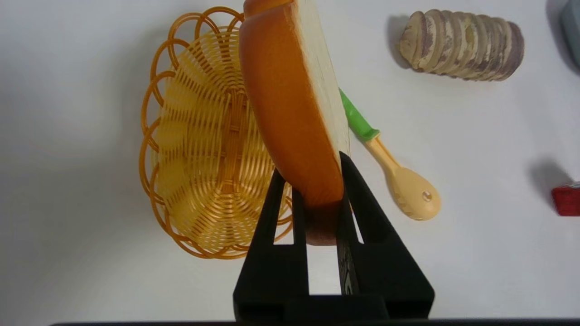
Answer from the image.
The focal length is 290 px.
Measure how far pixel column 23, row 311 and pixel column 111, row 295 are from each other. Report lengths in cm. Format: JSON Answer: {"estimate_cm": 5.2}
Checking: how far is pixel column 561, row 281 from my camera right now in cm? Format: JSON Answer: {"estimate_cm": 32.1}
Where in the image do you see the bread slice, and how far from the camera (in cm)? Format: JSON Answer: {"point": [290, 113], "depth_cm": 8.8}
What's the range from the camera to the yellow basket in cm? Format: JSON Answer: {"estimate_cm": 22.7}
